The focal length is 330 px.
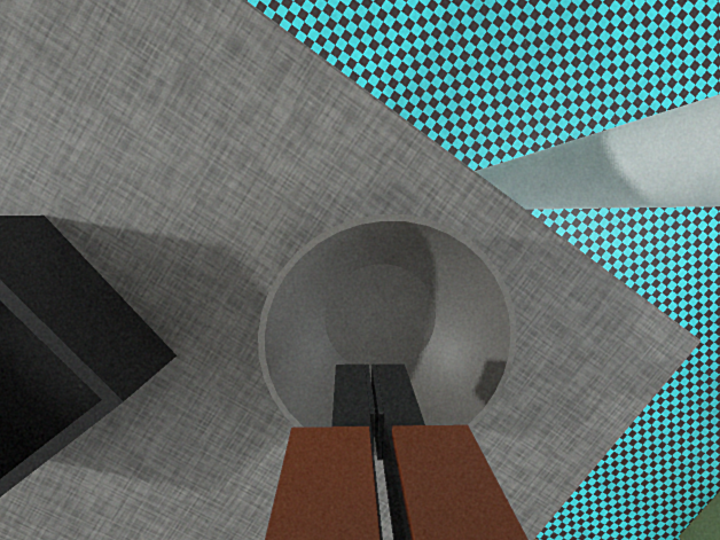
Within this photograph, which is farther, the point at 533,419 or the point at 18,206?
the point at 533,419

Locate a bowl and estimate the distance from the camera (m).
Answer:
(389, 318), 0.197 m

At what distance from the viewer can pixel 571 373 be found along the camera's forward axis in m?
0.213

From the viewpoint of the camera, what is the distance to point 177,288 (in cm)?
19.2

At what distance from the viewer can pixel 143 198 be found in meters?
0.183

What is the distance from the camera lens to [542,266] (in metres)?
0.200

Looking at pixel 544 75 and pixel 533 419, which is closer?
pixel 533 419

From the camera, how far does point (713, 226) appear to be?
101.7 cm

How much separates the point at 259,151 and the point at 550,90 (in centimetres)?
104.6

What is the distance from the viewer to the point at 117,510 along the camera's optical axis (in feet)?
0.704

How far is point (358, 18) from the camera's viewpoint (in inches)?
34.34

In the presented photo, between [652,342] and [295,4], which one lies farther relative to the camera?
[295,4]

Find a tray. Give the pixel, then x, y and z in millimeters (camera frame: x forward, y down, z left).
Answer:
(72, 331), at (152, 28, 131)

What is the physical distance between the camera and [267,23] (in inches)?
6.72

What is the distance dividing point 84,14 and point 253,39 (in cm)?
8.4

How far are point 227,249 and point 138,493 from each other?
170mm

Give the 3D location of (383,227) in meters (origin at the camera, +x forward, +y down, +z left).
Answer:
(0.160, -0.021, -0.011)

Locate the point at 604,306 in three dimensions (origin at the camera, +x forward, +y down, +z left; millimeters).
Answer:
(206, 23, -152)

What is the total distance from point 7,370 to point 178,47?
0.675 feet
